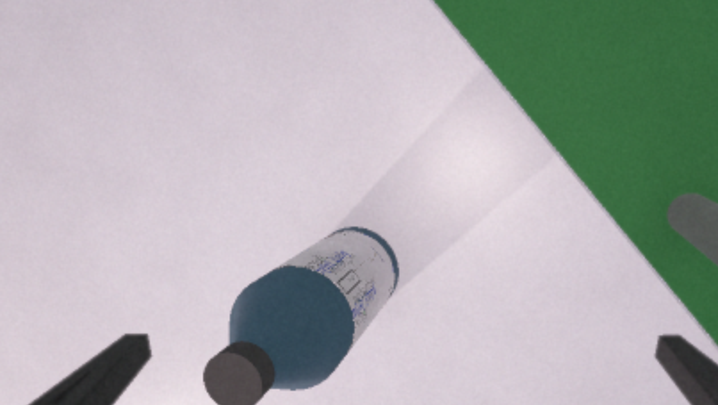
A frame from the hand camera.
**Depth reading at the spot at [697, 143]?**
Roughly 105.8cm from the viewpoint.

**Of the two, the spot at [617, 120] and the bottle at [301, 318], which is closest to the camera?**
The bottle at [301, 318] is the nearer one.

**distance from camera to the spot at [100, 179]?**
Somewhere near 49.3cm.

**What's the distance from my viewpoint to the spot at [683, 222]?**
The camera is 97.9cm from the spot at [683, 222].

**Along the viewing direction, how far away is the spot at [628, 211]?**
112.1cm.

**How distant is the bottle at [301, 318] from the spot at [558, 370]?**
My estimate is 22.4cm.

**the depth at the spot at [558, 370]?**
Roughly 39.8cm from the viewpoint.

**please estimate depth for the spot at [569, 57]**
I'd estimate 111.1cm.

